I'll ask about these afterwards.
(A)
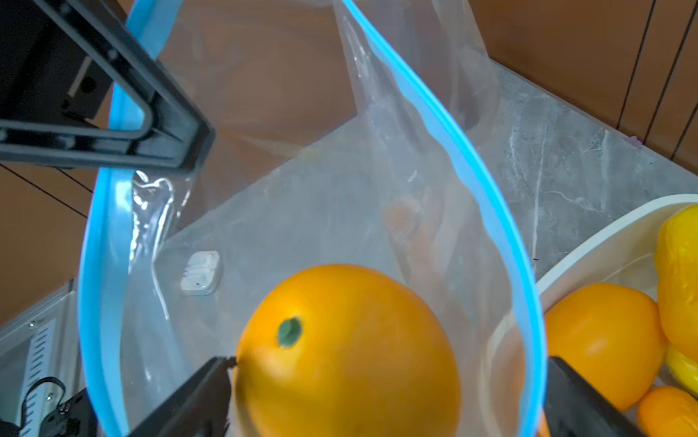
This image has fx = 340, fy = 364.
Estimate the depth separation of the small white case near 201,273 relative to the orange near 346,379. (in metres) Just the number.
0.461
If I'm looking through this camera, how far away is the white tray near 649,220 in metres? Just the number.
0.279
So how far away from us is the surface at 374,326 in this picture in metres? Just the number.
0.098
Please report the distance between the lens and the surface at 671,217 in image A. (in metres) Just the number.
0.258
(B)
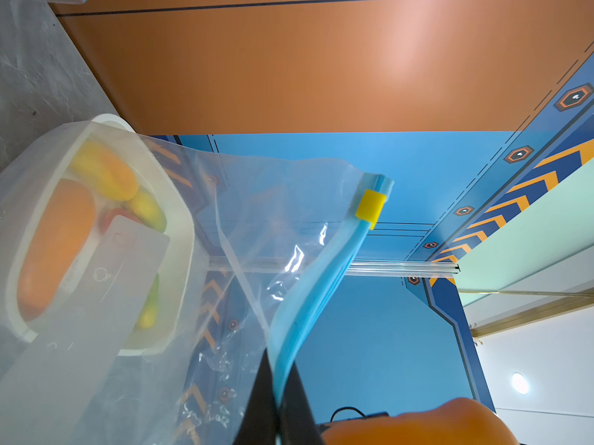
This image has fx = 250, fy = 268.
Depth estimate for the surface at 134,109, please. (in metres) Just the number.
0.454
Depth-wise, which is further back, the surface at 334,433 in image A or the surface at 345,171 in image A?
surface at 345,171 in image A
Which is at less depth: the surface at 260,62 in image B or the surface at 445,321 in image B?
surface at 260,62 in image B
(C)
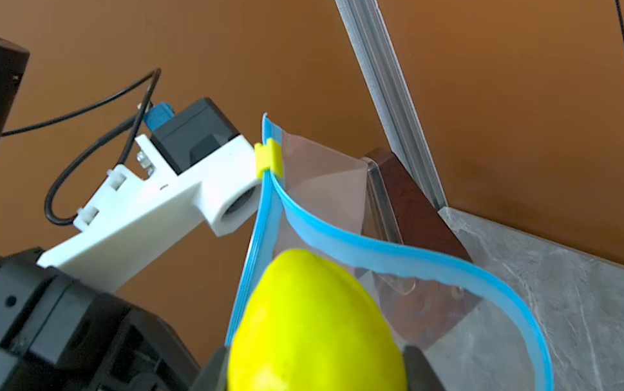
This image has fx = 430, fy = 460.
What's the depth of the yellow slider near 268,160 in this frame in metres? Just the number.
0.179
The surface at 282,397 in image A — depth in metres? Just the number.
0.092
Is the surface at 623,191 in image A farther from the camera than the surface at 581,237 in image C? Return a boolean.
false
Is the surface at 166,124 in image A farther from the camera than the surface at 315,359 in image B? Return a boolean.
false
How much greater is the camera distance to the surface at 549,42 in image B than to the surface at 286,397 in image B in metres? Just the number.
0.306
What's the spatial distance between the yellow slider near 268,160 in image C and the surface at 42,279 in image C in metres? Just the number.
0.085
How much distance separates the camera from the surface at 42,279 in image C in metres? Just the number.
0.129
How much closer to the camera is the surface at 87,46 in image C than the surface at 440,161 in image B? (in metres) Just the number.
0.079
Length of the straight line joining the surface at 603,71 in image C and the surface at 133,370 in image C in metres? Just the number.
0.445
